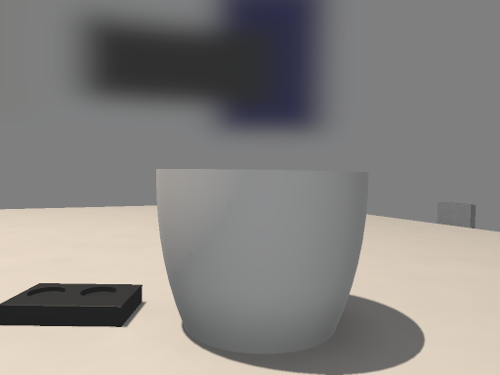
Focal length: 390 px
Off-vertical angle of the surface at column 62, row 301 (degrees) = 89
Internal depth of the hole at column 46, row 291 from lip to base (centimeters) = 0.4
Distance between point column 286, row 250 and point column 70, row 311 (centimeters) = 16.8
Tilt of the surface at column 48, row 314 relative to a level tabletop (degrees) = 90
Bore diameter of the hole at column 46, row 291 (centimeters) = 2.8
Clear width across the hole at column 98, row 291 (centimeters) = 2.8
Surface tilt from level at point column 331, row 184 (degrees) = 89
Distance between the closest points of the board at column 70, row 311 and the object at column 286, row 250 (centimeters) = 3.6
